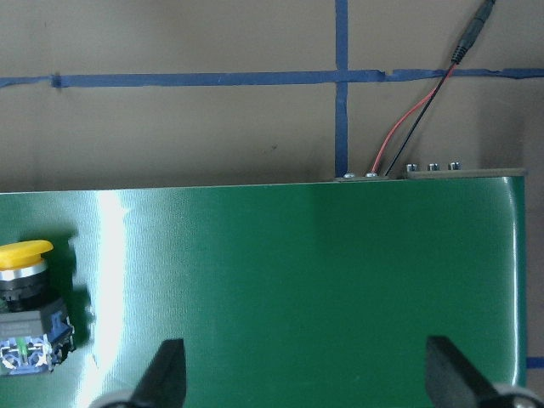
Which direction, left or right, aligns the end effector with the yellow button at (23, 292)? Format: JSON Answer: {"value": "left"}
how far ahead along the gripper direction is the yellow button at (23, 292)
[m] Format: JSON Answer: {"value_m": 0.086}
